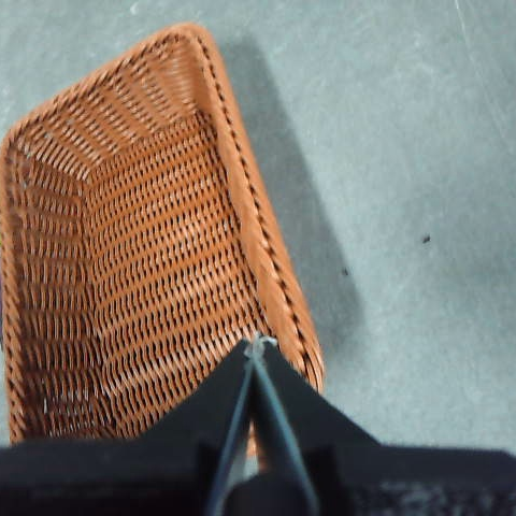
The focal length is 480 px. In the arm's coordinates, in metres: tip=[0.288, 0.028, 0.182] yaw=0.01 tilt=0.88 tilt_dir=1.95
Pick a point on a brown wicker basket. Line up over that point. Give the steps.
Brown wicker basket: pixel (146, 260)
Going straight down, the gripper lands at: (376, 419)
Gap right in the picture ≈ -0.151 m
Gap up in the picture ≈ 0.113 m
Picture right, in the arm's axes = (cos(yaw), sin(yaw)) = (cos(0.01), sin(0.01)) = (1.000, 0.010)
Picture up, in the arm's axes = (-sin(yaw), cos(yaw)) = (-0.010, 1.000)
Move = gap right × picture right + gap up × picture up = -0.151 × (1.000, 0.010) + 0.113 × (-0.010, 1.000) = (-0.152, 0.111) m
Goal = tip + move = (0.288, 0.028) + (-0.152, 0.111) = (0.136, 0.139) m
Length of the move = √((-0.152)² + 0.111²) = 0.188 m
Lined up to begin with (within 0.02 m)? 0.188 ≥ 0.02, so no
